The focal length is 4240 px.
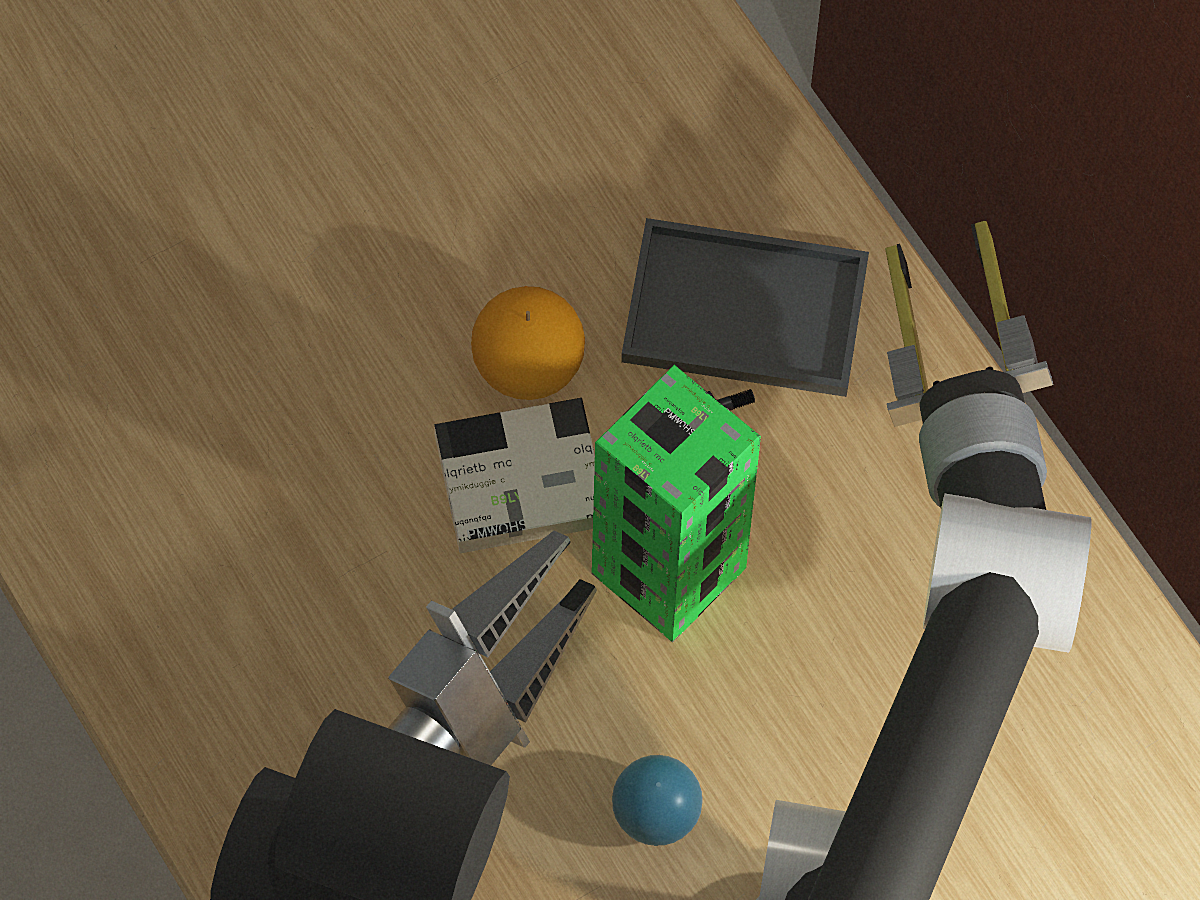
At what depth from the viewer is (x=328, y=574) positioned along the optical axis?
274.7 centimetres

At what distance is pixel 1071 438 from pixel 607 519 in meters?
1.206

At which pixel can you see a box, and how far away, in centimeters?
(673, 502), 254.8 centimeters

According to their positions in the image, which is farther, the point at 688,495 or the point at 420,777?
the point at 688,495

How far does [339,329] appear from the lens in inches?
111.09

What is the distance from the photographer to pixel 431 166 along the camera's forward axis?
2874 mm

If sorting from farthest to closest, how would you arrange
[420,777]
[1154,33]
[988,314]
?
[988,314], [1154,33], [420,777]

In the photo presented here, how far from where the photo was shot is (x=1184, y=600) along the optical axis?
3.725m

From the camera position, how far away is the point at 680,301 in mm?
2830

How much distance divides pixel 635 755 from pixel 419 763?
46.2cm

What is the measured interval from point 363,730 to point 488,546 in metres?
0.498

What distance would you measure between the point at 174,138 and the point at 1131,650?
2.406 feet

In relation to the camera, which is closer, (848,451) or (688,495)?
(688,495)

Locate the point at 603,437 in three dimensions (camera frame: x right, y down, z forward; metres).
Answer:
(0.002, -0.008, 2.565)

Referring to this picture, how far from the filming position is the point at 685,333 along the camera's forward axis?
2820 millimetres

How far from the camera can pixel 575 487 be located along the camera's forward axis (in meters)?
2.753

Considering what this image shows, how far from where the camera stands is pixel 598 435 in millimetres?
2791

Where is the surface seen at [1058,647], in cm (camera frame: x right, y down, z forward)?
(27.7, 11.9, 256.3)
